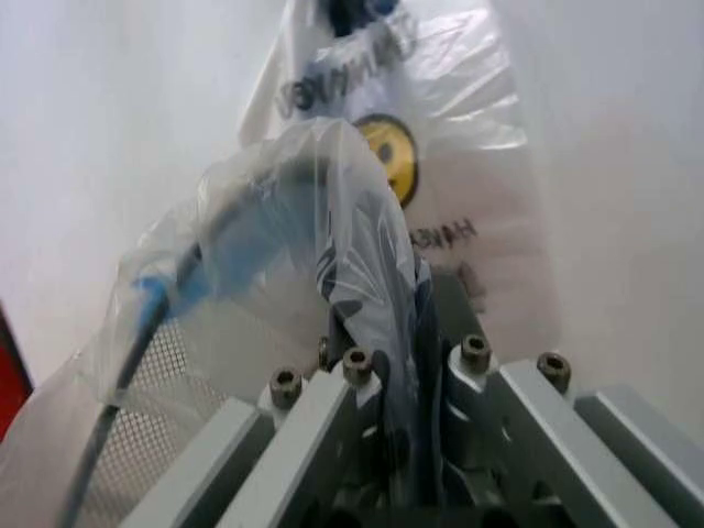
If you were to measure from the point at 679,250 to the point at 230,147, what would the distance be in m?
0.47

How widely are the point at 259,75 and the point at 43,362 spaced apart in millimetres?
638

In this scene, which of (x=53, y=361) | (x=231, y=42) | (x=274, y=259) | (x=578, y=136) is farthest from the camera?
(x=53, y=361)

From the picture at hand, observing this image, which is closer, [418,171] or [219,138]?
[418,171]

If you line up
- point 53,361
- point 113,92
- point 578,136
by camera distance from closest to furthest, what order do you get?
1. point 578,136
2. point 113,92
3. point 53,361

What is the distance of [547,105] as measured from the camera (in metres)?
0.32

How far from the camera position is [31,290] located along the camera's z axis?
0.65 metres

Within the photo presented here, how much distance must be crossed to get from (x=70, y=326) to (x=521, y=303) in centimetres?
72.6

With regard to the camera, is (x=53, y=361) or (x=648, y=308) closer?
(x=648, y=308)

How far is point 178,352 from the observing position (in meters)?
0.21

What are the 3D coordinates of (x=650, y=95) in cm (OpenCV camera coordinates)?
(25.1, -10.7, 29.5)

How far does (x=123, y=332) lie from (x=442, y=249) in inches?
11.03

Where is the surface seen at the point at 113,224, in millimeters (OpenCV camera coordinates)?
(-360, -48, 543)

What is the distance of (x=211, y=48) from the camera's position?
1.395ft

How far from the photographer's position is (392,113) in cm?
35.3

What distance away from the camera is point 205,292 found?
0.663ft

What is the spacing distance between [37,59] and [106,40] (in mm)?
141

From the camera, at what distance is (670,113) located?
0.29 meters

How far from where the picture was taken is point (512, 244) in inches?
13.14

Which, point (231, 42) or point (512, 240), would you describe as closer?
point (512, 240)

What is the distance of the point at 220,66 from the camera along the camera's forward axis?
16.76 inches

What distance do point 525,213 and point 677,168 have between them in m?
0.12

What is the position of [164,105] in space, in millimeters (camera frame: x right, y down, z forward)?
(-242, -158, 466)
